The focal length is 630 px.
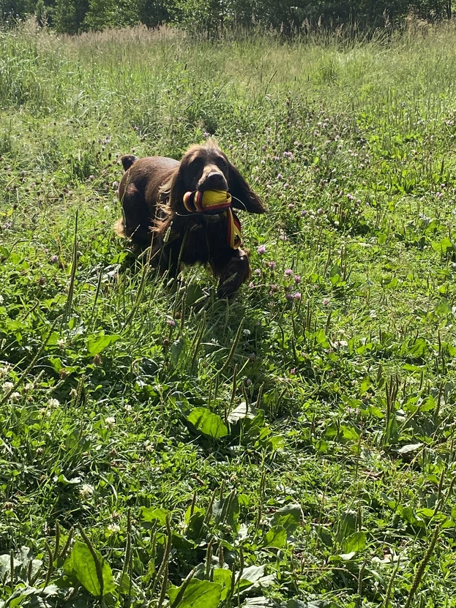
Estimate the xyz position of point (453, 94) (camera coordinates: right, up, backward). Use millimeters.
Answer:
(2845, 2643, -7980)

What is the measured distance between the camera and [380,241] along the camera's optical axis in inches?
188

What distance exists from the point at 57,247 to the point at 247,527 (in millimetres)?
2286

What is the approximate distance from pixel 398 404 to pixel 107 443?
4.45 ft

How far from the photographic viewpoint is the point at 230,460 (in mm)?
2486

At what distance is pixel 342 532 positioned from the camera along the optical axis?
7.12ft

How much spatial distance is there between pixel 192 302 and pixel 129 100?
4047mm

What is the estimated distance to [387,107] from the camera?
754 cm

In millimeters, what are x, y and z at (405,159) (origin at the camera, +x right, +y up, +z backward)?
(1749, 1424, -6249)

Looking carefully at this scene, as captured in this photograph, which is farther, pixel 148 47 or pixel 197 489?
pixel 148 47

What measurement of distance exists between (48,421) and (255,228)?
8.85ft

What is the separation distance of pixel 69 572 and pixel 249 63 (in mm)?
8335

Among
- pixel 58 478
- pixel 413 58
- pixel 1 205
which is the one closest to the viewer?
pixel 58 478

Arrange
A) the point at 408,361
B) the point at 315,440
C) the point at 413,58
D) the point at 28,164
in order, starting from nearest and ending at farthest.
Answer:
the point at 315,440 → the point at 408,361 → the point at 28,164 → the point at 413,58

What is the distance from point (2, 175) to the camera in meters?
4.87

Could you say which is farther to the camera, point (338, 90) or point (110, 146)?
point (338, 90)

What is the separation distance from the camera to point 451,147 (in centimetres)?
658

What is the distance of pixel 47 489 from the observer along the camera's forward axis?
6.87 ft

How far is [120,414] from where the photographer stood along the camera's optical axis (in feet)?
8.18

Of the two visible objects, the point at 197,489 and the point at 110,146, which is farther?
the point at 110,146

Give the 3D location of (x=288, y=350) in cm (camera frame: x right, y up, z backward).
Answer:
(31, -24, -331)

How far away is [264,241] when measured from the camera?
4.47 meters

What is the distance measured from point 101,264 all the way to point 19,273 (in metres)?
0.60
